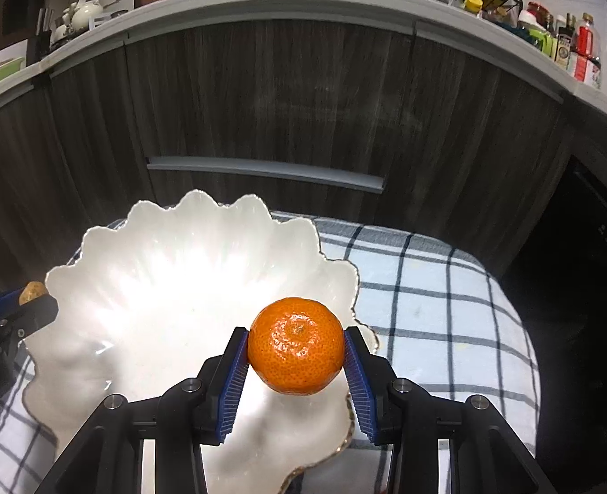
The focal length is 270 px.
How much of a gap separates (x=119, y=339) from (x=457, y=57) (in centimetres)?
62.5

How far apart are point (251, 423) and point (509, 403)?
238mm

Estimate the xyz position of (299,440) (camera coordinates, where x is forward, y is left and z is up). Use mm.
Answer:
(141, 2, -122)

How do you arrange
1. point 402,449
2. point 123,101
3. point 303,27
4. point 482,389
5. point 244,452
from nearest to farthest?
point 402,449
point 244,452
point 482,389
point 303,27
point 123,101

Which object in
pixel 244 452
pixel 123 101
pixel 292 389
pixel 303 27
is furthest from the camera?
pixel 123 101

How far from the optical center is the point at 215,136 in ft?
1.75

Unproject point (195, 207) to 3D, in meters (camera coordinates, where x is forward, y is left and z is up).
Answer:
(0.262, 0.110, 0.041)

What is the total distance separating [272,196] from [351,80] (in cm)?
31.1

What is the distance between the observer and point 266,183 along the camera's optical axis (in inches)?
23.27

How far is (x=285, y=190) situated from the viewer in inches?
23.51

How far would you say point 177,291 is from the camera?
0.25 meters

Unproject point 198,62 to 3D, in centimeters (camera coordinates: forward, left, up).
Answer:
(41.6, 20.2, 36.6)

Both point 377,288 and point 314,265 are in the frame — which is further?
point 377,288

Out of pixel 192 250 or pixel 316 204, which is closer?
pixel 192 250

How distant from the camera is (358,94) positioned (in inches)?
16.95

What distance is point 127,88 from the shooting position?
0.45 meters

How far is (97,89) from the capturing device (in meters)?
0.45

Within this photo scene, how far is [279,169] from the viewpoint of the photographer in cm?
56.5

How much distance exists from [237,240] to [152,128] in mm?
478

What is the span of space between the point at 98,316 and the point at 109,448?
22.1 centimetres

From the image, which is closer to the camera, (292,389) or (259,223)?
(292,389)

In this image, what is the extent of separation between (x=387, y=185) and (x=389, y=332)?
390 millimetres

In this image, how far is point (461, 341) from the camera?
226 millimetres
